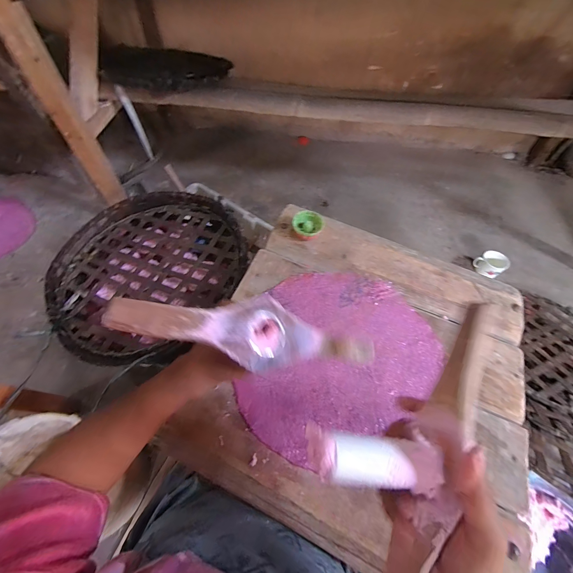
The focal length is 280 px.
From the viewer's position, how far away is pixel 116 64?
2.692ft

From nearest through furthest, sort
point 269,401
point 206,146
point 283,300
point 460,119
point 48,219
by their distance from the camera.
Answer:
point 269,401, point 283,300, point 460,119, point 48,219, point 206,146

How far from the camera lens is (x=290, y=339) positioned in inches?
11.43

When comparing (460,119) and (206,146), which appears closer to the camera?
(460,119)

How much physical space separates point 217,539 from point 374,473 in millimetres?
277

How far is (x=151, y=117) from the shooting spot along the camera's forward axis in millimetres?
1286

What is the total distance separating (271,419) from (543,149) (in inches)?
65.87

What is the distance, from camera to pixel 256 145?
1.376 metres

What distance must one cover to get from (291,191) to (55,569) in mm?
1146

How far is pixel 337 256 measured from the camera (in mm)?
567

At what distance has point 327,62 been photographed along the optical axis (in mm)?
1154

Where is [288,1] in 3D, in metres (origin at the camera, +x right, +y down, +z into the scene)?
(0.008, -1.001, 0.999)

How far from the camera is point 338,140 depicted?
137.5 centimetres

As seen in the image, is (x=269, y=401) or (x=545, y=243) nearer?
(x=269, y=401)

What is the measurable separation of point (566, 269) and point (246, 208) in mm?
1198

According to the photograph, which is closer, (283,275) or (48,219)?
(283,275)

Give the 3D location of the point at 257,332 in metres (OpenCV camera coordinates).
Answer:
(-0.028, 0.045, 0.277)

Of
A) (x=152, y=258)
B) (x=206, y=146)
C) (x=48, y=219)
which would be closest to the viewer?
(x=152, y=258)

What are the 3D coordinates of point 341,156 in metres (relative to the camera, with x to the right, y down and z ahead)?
(0.258, -0.611, 1.338)

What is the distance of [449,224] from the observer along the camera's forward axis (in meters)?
1.111

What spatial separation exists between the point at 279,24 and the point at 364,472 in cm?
139.8

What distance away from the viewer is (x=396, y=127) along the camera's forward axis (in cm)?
131.8

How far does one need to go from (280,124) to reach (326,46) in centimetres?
34.5
